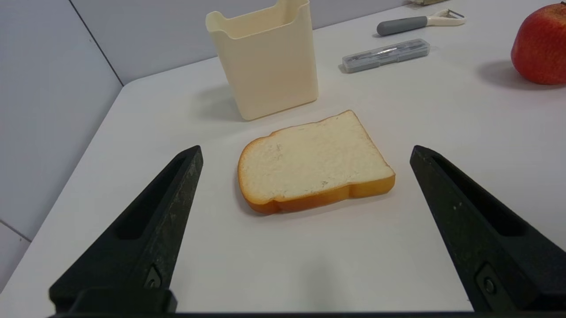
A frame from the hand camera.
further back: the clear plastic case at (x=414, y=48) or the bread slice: the clear plastic case
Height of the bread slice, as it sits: 2cm
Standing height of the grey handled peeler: 2cm
